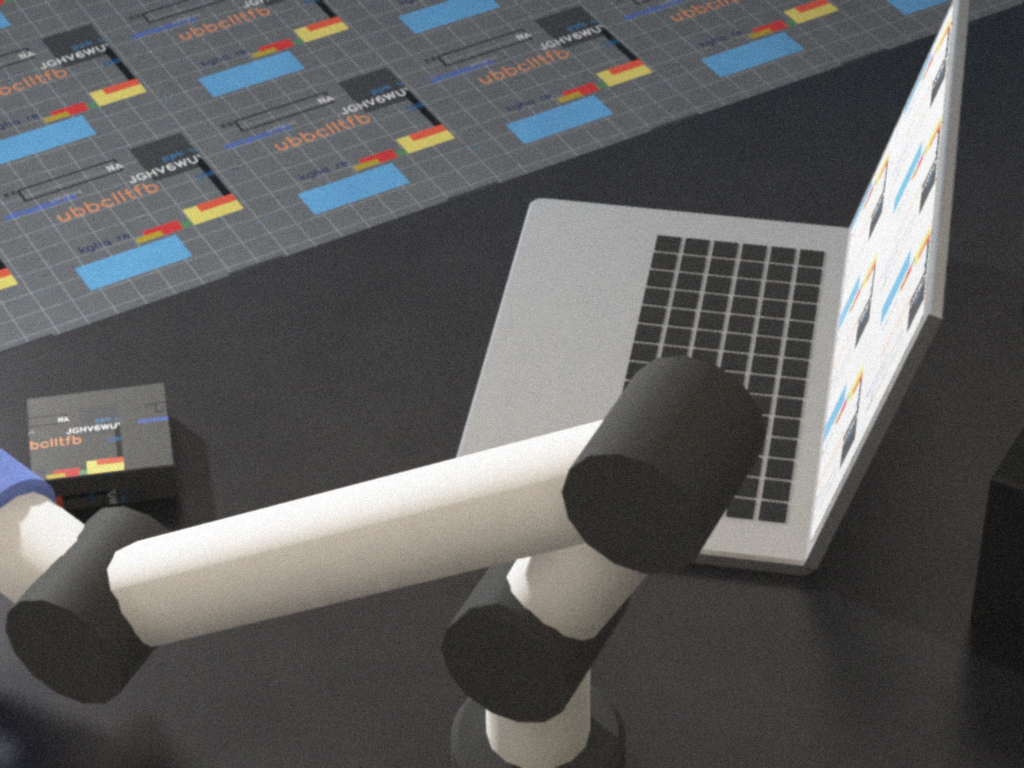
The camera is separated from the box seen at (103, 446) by 1.59 meters.
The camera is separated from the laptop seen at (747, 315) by 1.70 meters.
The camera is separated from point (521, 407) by 1.63 meters.
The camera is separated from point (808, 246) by 1.75 meters.
